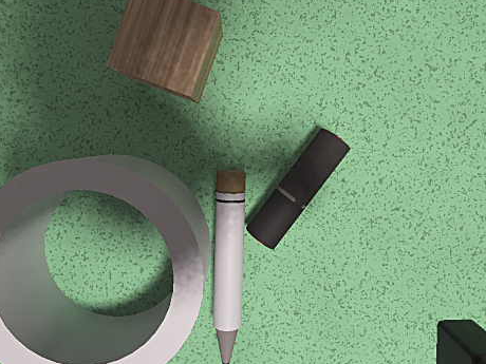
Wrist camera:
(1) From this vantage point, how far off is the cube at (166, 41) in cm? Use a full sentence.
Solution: The camera is separated from the cube at (166, 41) by 17.0cm.
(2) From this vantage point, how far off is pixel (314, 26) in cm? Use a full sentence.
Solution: The camera is separated from pixel (314, 26) by 20.7cm.
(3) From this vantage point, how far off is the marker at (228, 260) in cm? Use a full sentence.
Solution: The camera is separated from the marker at (228, 260) by 20.4cm.
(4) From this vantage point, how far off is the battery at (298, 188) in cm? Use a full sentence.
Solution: The camera is separated from the battery at (298, 188) by 19.8cm.
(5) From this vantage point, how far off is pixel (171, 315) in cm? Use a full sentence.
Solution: The camera is separated from pixel (171, 315) by 17.3cm.
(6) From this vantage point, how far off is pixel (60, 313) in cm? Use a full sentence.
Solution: The camera is separated from pixel (60, 313) by 20.7cm.
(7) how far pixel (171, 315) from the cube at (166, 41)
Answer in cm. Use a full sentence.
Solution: The distance separating pixel (171, 315) and the cube at (166, 41) is roughly 11.7cm.
